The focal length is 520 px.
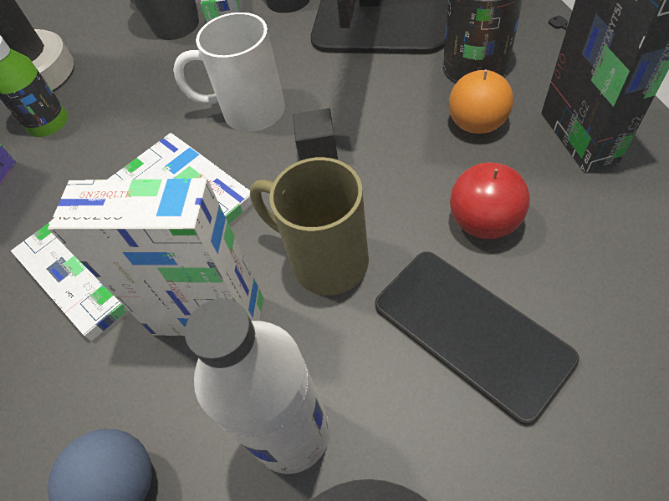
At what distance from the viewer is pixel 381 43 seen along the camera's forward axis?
2.077 feet

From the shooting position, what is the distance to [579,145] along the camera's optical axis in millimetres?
504

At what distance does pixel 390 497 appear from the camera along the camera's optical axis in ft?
0.619

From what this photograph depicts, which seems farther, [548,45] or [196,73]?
[196,73]

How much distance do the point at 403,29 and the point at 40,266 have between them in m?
0.487

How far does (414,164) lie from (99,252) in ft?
1.046

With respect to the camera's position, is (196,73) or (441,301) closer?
(441,301)

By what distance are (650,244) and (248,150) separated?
0.402m

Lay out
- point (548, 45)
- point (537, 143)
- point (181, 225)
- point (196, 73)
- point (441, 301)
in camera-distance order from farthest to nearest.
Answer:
point (196, 73) > point (548, 45) > point (537, 143) > point (441, 301) > point (181, 225)

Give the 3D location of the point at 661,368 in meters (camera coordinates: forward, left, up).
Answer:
(0.402, -0.252, -0.091)

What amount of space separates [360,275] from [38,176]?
388 millimetres

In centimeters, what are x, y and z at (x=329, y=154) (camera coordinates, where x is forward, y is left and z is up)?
(54.0, 0.6, 10.0)

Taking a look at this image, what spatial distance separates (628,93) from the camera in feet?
1.409

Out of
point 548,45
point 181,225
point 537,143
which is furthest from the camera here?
point 548,45

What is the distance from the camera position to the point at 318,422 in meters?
0.348

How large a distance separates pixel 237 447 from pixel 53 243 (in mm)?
280

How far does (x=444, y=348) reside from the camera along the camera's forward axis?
0.420m

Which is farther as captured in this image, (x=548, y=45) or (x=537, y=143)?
(x=548, y=45)

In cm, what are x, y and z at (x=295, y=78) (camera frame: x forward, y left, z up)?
(62.9, 4.7, 20.7)

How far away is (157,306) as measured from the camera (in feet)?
1.346

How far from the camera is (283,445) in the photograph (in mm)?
319

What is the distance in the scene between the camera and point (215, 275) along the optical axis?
0.360 meters

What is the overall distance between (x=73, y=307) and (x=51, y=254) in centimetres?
7.1
